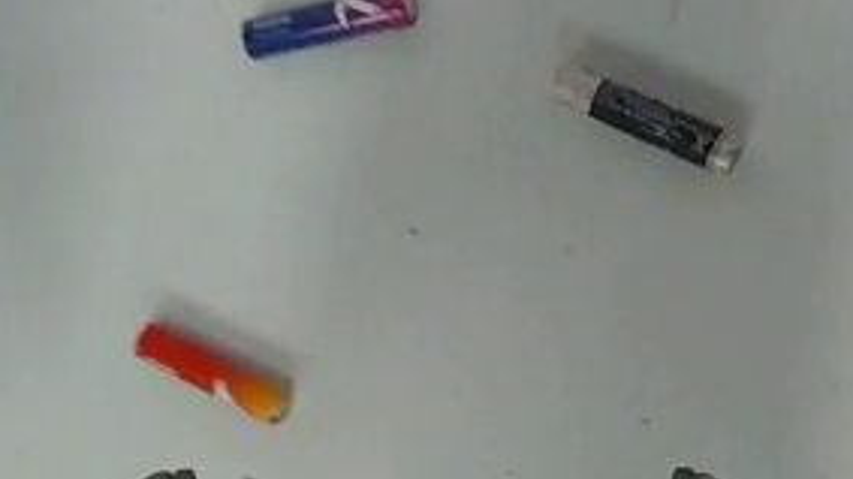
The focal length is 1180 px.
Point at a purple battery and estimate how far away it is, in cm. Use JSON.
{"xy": [387, 10], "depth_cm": 27.3}
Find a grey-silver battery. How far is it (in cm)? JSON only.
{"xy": [616, 103], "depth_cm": 25.7}
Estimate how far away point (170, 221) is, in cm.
30.7
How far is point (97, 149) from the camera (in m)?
0.314
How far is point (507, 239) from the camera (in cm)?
27.5
